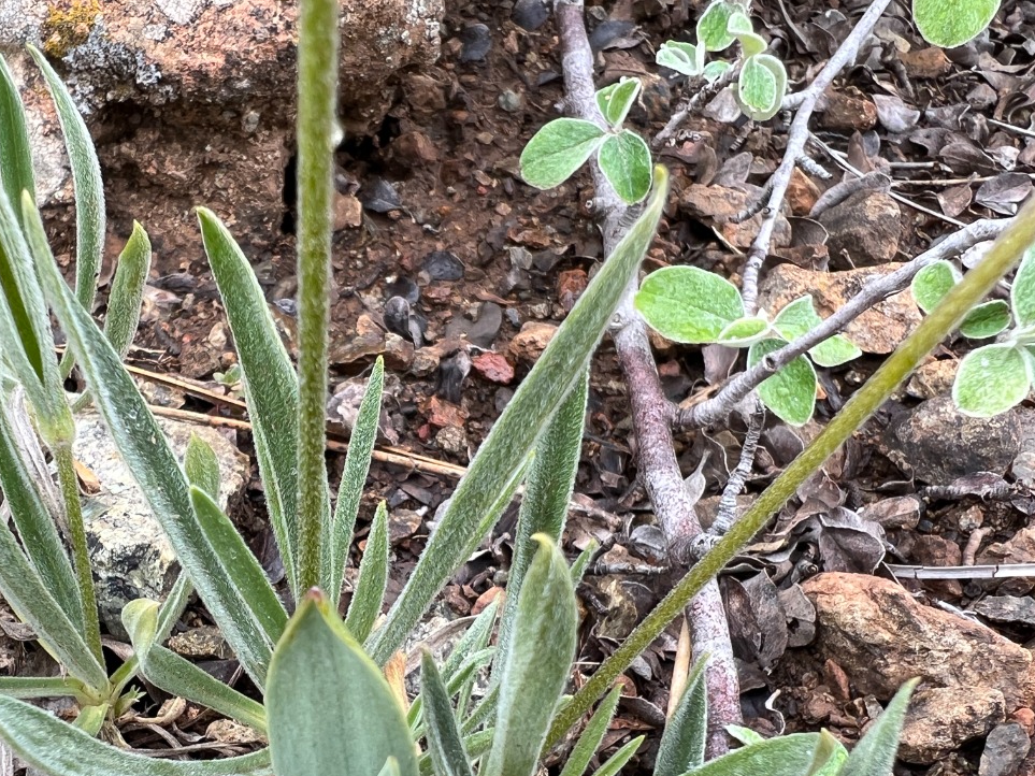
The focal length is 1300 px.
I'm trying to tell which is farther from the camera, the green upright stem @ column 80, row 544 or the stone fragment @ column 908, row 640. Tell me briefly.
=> It would be the stone fragment.
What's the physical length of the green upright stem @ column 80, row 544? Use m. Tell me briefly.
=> Maybe 0.036 metres.
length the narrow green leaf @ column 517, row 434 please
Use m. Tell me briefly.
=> Probably 0.074 metres.
